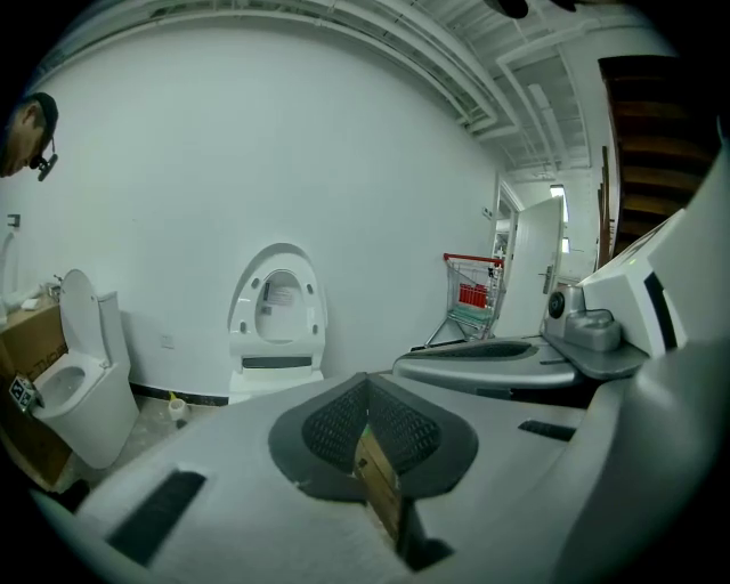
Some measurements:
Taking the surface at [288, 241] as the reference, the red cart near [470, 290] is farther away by 0.469m.
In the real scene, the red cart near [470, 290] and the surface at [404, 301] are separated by 0.579m, point to point.
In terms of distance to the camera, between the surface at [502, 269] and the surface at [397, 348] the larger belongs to the surface at [397, 348].
